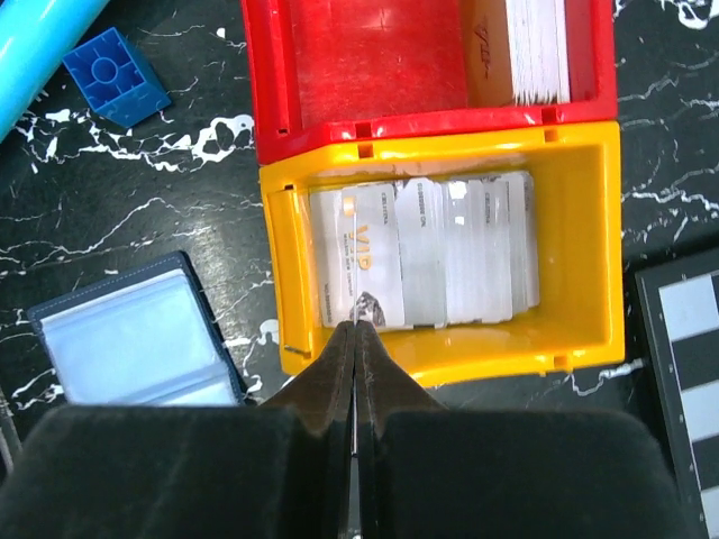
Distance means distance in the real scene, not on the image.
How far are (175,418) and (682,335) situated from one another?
1.100 ft

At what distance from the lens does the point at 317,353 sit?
25.0 centimetres

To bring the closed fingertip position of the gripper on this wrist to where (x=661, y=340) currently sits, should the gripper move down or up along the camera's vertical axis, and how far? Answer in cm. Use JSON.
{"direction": "down", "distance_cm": 2.3}

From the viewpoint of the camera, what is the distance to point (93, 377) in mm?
271

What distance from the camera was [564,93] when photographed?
22.8cm

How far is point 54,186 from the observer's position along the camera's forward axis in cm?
27.0

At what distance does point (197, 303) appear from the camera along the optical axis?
10.69 inches

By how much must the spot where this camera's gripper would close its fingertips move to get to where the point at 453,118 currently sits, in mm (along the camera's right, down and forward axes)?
(45, -92, 54)

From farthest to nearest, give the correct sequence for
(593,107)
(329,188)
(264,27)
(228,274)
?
(228,274) → (329,188) → (264,27) → (593,107)

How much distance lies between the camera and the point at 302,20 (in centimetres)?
26.5

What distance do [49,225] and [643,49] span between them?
1.302 ft

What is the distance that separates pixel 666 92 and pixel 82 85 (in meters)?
0.35

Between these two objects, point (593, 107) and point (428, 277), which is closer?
point (593, 107)

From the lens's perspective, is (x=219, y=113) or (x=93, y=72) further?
(x=219, y=113)

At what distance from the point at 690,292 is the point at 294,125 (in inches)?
10.56

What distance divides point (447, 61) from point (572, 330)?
17.9cm

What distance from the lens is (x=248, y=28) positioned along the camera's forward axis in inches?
9.28

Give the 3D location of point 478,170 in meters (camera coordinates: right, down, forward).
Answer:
(0.067, -0.059, 0.251)

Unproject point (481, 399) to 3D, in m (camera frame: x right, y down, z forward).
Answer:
(0.083, 0.085, 0.300)

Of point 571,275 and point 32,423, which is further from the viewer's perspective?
point 32,423

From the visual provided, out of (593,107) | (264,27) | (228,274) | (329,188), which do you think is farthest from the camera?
(228,274)

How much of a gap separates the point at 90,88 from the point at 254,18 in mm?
95

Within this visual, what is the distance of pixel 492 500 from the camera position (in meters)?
0.03

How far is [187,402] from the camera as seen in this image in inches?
10.77

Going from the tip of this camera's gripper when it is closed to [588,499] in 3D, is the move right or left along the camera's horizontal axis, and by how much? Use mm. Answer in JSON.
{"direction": "right", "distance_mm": 17}

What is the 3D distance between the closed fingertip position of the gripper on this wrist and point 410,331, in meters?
0.13

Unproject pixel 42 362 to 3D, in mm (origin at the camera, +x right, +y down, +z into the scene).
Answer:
(-204, 57, 280)
